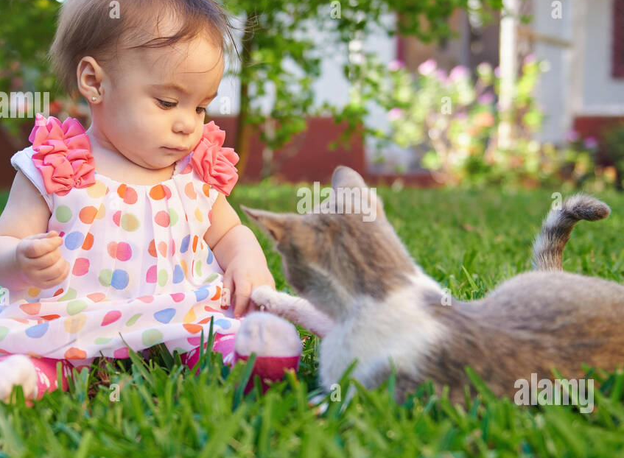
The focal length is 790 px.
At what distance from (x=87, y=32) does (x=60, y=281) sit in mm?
702

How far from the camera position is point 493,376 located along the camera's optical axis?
5.36ft

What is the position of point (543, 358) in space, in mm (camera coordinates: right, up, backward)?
(487, -274, -1645)

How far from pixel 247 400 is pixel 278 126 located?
483 centimetres

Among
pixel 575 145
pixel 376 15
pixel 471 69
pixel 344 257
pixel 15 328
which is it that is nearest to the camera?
pixel 344 257

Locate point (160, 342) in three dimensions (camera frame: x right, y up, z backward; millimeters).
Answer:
(-393, -294, -2060)

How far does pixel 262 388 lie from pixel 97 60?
1.01 m

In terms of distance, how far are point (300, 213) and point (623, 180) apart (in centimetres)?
873

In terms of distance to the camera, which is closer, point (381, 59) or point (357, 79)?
point (357, 79)

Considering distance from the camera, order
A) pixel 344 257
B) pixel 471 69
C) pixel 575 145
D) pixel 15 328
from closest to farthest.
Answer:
pixel 344 257 → pixel 15 328 → pixel 575 145 → pixel 471 69

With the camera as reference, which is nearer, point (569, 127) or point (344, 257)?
point (344, 257)

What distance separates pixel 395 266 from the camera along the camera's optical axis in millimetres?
1699

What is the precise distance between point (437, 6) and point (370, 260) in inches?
185

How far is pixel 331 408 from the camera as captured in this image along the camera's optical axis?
161 centimetres

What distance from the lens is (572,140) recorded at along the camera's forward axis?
10013 mm

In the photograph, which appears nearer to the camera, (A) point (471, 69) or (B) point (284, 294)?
(B) point (284, 294)

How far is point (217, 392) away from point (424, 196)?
5302mm

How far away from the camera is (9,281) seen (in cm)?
205

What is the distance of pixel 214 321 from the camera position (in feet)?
6.94

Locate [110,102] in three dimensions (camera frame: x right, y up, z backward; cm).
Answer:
(-54, 34, -215)

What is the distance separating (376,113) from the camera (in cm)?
1077

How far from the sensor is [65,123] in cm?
229

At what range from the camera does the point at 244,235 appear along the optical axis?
7.86 feet
